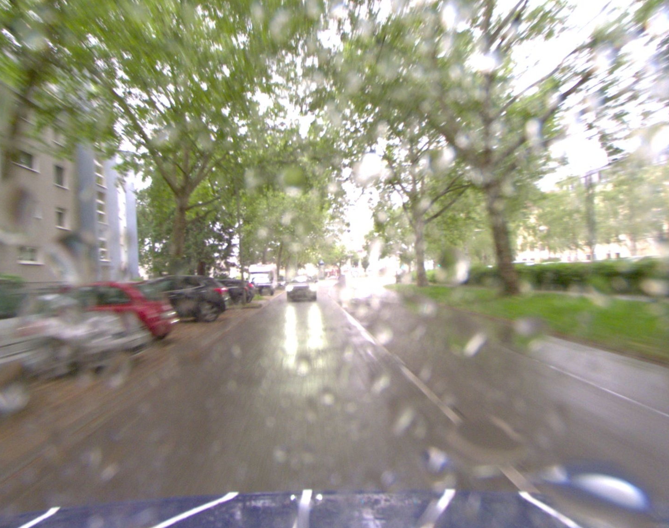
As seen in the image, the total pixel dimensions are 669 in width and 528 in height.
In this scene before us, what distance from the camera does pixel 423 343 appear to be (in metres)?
10.2

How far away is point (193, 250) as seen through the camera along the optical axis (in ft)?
161

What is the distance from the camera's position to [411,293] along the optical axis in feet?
105

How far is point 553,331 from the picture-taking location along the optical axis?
426 inches

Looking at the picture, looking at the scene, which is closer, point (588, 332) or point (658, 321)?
point (588, 332)

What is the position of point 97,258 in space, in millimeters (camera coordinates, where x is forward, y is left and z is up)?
(28802, 16800, 385)

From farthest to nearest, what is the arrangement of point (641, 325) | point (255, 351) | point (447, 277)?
1. point (447, 277)
2. point (641, 325)
3. point (255, 351)

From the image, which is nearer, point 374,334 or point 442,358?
point 442,358

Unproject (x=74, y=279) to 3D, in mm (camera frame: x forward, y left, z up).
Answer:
(27347, 17541, -1107)

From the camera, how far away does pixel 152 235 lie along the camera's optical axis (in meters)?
58.3

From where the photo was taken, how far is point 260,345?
33.1ft

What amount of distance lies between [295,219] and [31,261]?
1140 inches

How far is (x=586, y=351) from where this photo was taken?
29.2ft

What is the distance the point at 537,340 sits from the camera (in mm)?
11072

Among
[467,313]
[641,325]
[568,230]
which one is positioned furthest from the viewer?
[568,230]

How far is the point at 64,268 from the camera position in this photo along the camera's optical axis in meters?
26.3

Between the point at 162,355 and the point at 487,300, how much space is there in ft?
55.0

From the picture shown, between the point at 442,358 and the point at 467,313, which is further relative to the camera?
the point at 467,313

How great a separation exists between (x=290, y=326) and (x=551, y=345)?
290 inches

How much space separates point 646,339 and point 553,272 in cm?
1674

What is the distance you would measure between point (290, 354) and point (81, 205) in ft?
88.3

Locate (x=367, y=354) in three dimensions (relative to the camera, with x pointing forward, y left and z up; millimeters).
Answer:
(8818, -669, -1902)

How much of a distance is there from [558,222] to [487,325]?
3847cm
